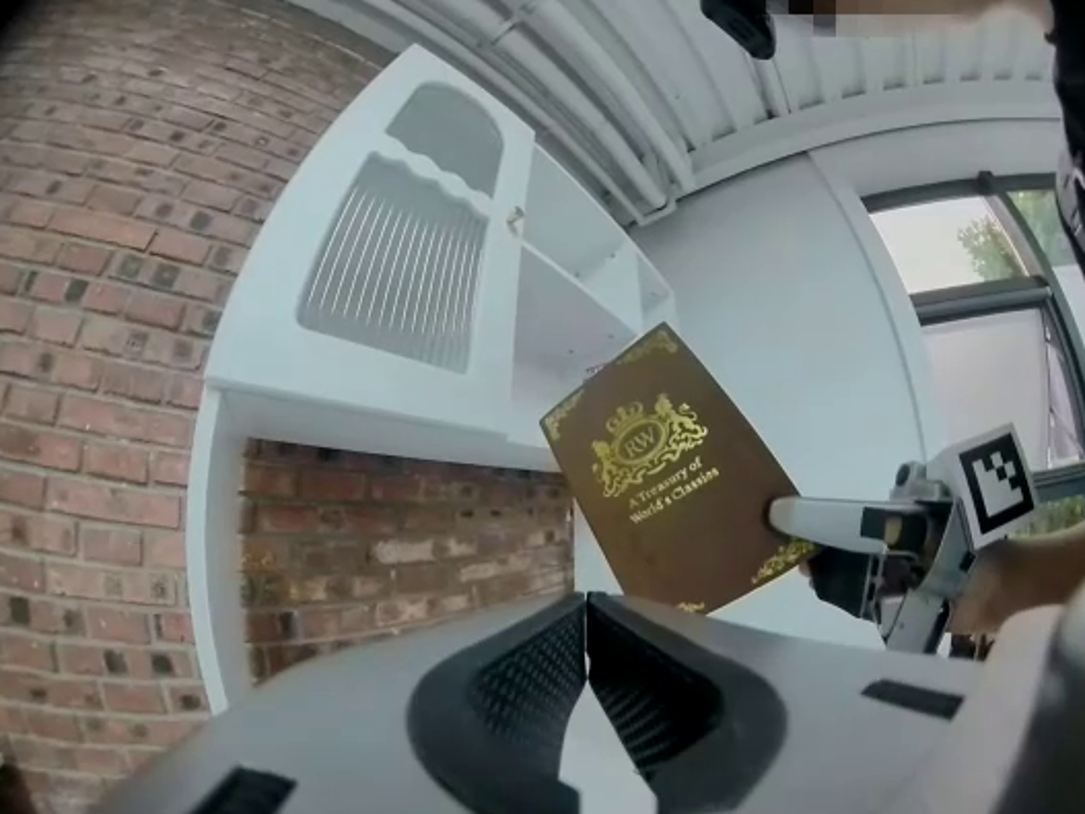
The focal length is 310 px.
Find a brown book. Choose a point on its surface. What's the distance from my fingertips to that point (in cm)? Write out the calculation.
Where the fingertips would meet: pixel (599, 586), depth ≈ 11.0 cm
Brown book: pixel (676, 481), depth ≈ 22.9 cm
Forward = object depth - fingertip depth = 22.9 - 11.0 = 11.9 cm
Right of the fingertips ≈ 6.7 cm
Down from the fingertips ≈ -2.5 cm
Total distance = sqrt(forward^2 + right^2 + down^2) = sqrt(11.9^2 + 6.7^2 + (-2.5)^2) = 13.9 cm
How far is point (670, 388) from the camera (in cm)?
25.0
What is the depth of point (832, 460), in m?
0.870
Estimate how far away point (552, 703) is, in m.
0.081
